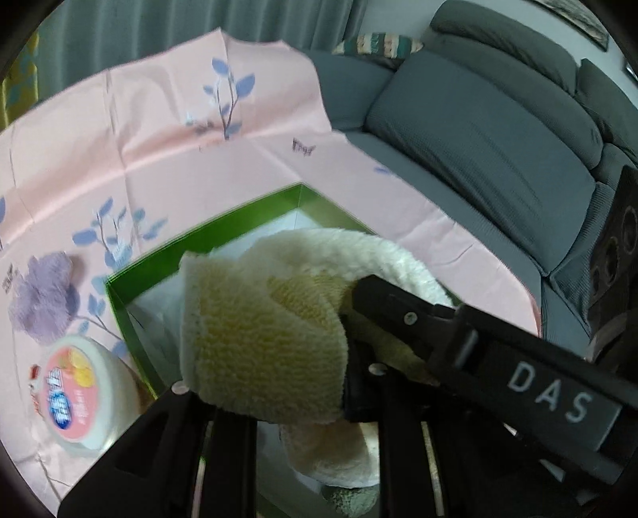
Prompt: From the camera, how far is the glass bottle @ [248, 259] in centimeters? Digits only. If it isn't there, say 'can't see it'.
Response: can't see it

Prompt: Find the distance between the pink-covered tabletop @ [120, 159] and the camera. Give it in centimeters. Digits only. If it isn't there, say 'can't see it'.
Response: 31.2

